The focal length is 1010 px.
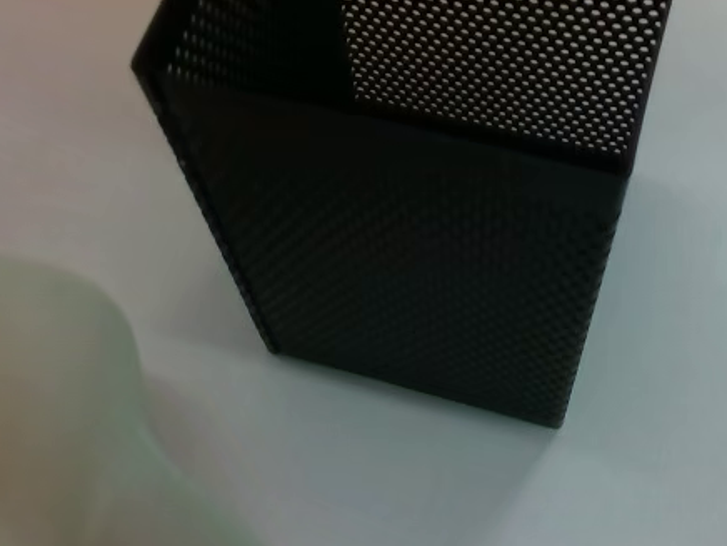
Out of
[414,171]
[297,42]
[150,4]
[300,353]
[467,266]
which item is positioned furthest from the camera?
[150,4]

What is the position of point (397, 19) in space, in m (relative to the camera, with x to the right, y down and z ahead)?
(0.008, -0.059, 0.234)

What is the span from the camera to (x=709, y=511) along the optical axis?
224 mm

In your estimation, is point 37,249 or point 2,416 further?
point 37,249

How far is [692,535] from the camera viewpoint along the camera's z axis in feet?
0.73

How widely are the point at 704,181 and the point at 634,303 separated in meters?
0.04

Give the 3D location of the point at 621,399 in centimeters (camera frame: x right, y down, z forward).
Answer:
(6.0, 3.0, 23.7)

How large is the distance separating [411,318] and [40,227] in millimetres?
120

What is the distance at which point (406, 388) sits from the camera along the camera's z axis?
0.24 metres

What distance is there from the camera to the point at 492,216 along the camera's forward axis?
6.06 inches

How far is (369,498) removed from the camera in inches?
9.14

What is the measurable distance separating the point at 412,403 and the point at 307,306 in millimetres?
44

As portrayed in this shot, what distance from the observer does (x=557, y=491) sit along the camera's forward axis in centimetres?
22.9

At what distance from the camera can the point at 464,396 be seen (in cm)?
23.3

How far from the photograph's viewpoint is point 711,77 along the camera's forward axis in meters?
0.28

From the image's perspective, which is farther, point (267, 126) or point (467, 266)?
point (467, 266)

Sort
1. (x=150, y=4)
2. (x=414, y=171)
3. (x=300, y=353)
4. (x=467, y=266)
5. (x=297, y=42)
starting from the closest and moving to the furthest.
(x=414, y=171), (x=467, y=266), (x=297, y=42), (x=300, y=353), (x=150, y=4)

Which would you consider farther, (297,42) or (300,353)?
(300,353)

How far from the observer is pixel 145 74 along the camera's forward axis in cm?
15.1

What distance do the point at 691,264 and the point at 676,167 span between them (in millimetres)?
29

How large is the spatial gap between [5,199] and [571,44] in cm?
15.5

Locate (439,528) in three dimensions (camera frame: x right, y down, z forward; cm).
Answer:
(1.7, 5.7, 22.8)
